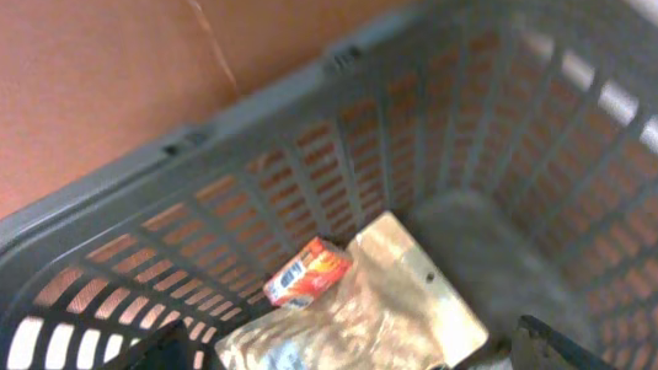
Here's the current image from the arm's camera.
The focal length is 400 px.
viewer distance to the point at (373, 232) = 40.7 cm
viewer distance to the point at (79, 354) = 26.8 cm
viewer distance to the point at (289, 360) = 35.6 cm
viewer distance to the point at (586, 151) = 29.2 cm
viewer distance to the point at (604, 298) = 34.3 cm
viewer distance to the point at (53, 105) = 35.2 cm
